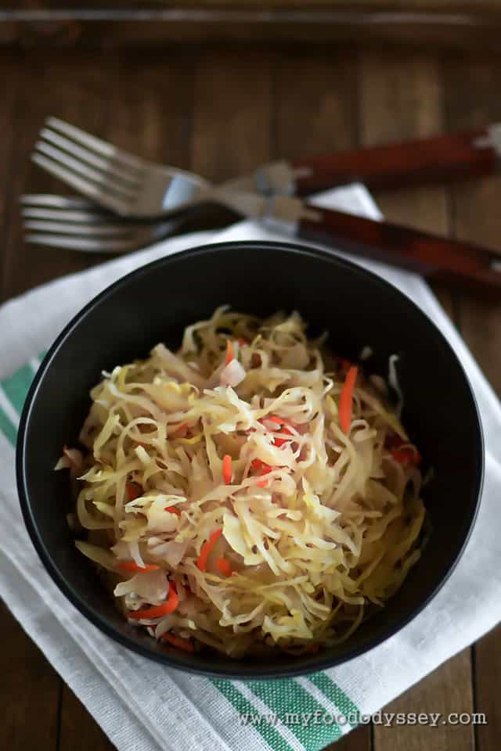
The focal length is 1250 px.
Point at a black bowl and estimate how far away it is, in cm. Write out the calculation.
Location: (252, 292)
Opposite edges: (23, 414), (477, 414)
Size in the image = 477 - 23 = 454 px
True size ≈ 16.2 cm
Distance = focal length * true size / size in the image = 1250 * 16.2 / 454 = 44.6 cm
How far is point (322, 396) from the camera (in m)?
0.443
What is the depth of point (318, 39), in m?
0.586
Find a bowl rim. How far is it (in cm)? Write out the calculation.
Location: (169, 656)
Opposite edges: (213, 243), (241, 678)
Size in the image = sqrt((241 - 213)^2 + (678 - 243)^2) = 436 px
True size ≈ 14.4 cm
Distance = focal length * true size / size in the image = 1250 * 14.4 / 436 = 41.3 cm
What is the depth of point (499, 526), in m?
0.469
